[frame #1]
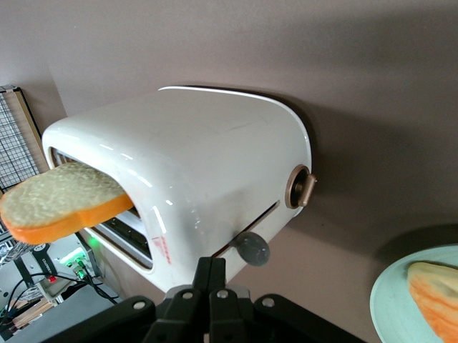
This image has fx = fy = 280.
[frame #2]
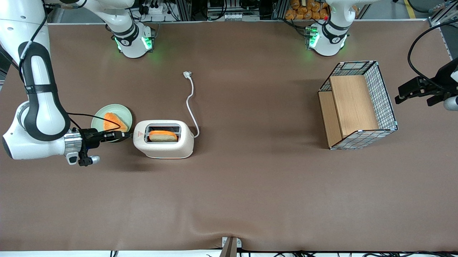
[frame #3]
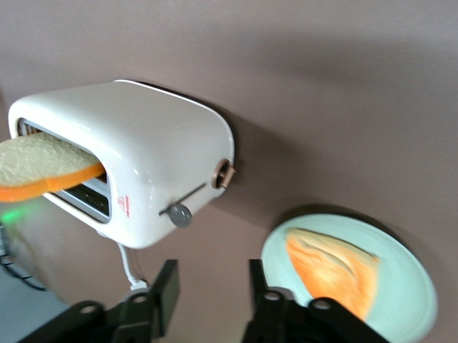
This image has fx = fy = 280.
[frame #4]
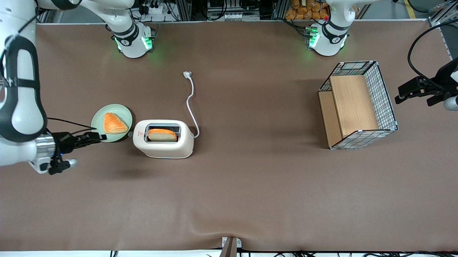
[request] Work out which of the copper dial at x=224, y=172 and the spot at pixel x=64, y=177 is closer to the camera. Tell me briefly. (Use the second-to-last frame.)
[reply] The spot at pixel x=64, y=177 is nearer.
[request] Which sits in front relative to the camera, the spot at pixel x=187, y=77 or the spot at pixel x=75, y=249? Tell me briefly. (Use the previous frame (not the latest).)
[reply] That would be the spot at pixel x=187, y=77.
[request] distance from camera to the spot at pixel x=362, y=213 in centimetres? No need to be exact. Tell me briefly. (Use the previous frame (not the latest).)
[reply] Roughly 32 cm from the viewpoint.
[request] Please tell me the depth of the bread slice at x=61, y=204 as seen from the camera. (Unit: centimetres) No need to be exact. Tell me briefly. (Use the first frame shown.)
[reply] The depth is 19 cm.
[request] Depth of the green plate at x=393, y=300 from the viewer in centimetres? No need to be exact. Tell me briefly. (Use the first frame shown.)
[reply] Estimated at 26 cm.
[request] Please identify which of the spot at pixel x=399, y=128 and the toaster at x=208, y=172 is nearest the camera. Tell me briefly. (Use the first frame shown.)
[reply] It's the toaster at x=208, y=172.
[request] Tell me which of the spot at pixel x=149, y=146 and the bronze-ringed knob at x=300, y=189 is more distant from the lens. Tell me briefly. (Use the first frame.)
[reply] The bronze-ringed knob at x=300, y=189, I'd say.
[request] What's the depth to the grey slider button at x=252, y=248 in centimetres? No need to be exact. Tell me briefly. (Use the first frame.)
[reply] About 17 cm from the camera.
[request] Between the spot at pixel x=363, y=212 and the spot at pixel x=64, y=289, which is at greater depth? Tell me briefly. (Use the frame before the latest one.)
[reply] Farther: the spot at pixel x=64, y=289
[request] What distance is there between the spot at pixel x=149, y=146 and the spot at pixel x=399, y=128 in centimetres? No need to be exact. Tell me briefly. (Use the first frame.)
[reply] They're about 18 cm apart.
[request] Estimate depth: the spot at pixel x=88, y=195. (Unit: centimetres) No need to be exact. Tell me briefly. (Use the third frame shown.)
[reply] 31 cm.
